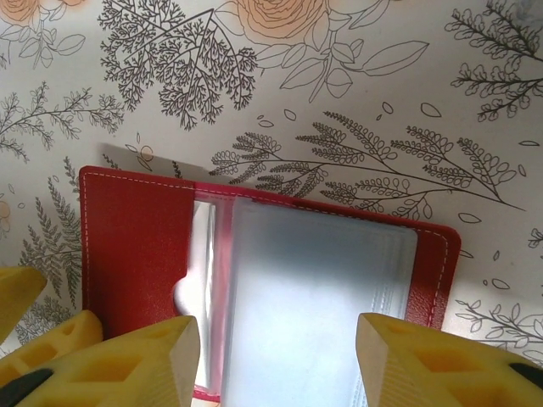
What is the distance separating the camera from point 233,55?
0.420 feet

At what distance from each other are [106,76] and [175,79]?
0.040 meters

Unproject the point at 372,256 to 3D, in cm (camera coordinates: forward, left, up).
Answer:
(11.8, -3.5, -1.9)

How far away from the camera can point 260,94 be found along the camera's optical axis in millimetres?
127

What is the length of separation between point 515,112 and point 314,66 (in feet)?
0.211

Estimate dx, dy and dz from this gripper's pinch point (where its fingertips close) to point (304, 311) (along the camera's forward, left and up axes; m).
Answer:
(0.036, -0.011, -0.007)

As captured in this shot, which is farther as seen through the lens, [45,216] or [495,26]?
[45,216]

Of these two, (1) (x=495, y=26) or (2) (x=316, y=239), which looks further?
(2) (x=316, y=239)

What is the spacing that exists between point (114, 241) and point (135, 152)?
43mm

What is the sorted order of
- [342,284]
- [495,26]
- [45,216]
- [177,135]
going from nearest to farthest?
[495,26] → [342,284] → [177,135] → [45,216]

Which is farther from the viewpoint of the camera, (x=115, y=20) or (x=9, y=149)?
(x=9, y=149)

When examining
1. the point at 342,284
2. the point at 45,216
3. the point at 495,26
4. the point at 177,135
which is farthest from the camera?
the point at 45,216

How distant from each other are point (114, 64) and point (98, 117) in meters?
0.027

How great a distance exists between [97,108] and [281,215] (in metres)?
0.107

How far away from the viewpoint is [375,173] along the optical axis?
4.54 inches

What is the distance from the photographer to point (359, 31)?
0.359 feet

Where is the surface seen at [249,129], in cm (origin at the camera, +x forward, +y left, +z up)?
(13.1, 1.0, 2.9)

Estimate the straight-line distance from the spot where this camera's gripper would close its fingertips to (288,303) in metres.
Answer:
0.038

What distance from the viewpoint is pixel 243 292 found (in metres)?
0.138

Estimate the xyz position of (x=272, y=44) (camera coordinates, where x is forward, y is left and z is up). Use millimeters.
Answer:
(121, 0, 58)

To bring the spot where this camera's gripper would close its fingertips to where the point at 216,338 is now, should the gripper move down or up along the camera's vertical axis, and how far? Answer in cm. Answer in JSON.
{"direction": "down", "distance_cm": 2.5}

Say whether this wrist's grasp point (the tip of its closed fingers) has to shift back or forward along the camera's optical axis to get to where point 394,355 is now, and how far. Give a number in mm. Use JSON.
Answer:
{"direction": "back", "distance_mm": 27}

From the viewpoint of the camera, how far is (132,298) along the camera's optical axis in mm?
159

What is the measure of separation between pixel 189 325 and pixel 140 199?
0.079 m

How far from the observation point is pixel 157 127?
148 millimetres

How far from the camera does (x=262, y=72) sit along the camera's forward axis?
4.91 inches

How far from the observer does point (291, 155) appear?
0.126m
